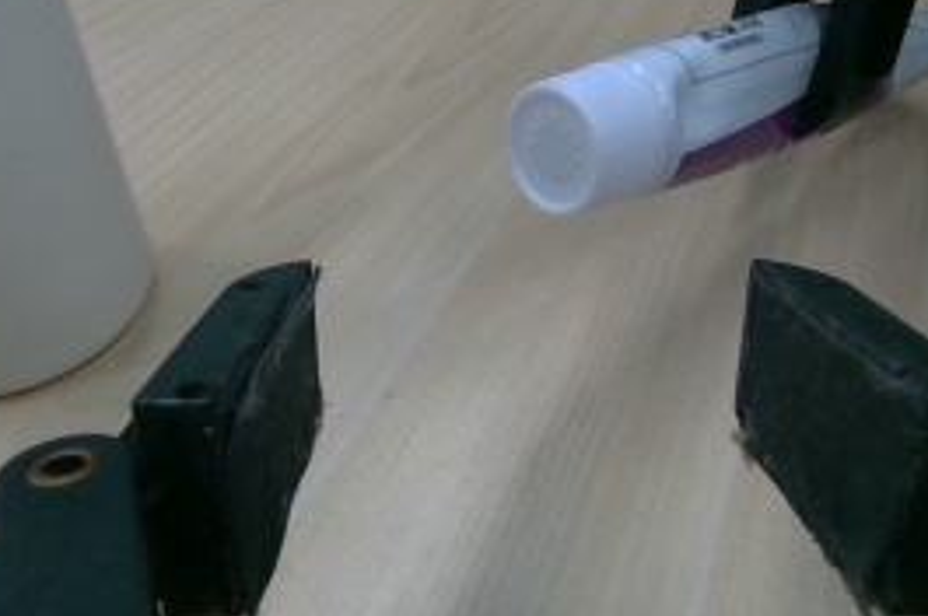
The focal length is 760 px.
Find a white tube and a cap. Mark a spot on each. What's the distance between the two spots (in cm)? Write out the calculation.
White tube: at (642, 124), depth ≈ 15.5 cm
Cap: at (590, 127), depth ≈ 15.1 cm
Difference across the image ≈ 1.1 cm
Depth difference = 15.5 - 15.1 = 0.4 cm
Total distance = sqrt(difference across the image^2 + depth difference^2) = sqrt(1.1^2 + 0.4^2) = 1.2 cm
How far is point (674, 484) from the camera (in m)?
0.16
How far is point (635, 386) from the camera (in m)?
0.18
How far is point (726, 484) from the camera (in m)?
0.16
